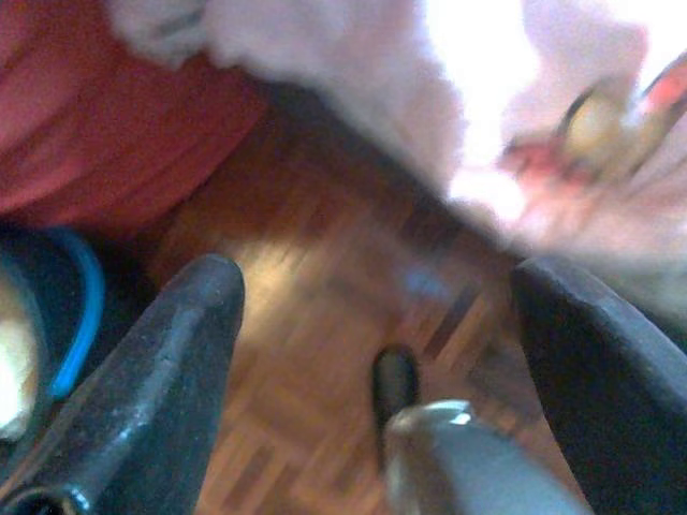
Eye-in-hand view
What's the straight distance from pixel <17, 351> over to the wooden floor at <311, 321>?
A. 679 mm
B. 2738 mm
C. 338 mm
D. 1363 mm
C
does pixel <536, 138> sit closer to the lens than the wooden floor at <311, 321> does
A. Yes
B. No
A
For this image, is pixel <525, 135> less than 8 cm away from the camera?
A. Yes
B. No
B
